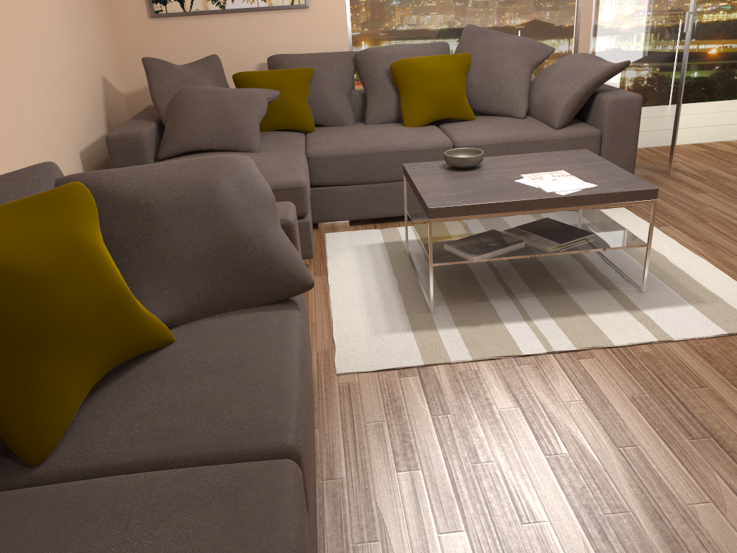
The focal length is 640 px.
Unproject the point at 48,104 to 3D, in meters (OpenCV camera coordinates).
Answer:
(-1.89, -1.01, 3.77)

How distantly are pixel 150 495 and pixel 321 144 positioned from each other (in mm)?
3323

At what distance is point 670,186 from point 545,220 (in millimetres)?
1939

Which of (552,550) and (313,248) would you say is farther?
(313,248)

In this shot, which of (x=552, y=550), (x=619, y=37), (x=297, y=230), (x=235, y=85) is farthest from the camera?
(x=619, y=37)

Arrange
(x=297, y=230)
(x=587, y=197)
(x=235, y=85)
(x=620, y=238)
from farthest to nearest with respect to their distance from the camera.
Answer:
(x=235, y=85), (x=620, y=238), (x=587, y=197), (x=297, y=230)

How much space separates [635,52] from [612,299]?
2.91m

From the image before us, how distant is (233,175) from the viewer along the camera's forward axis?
2.23 m

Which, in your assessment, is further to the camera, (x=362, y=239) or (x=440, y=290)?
(x=362, y=239)

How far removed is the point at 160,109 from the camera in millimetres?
4377

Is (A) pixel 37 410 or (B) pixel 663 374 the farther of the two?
(B) pixel 663 374

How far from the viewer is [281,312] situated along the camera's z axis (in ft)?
6.88

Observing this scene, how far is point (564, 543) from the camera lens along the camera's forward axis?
186cm

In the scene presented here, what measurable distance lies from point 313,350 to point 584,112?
290 centimetres

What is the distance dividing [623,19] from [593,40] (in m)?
0.34

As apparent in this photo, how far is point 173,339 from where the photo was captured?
6.19 ft

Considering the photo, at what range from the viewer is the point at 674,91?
16.3ft

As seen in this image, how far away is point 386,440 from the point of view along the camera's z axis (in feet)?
7.64

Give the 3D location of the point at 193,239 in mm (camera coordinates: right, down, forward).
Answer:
(-562, -119, 2046)

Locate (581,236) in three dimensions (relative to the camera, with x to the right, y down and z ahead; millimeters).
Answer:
(1090, -204, 3260)

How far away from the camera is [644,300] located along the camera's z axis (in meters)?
3.19

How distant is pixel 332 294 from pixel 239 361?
1.68 meters

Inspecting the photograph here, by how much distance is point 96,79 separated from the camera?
4635mm
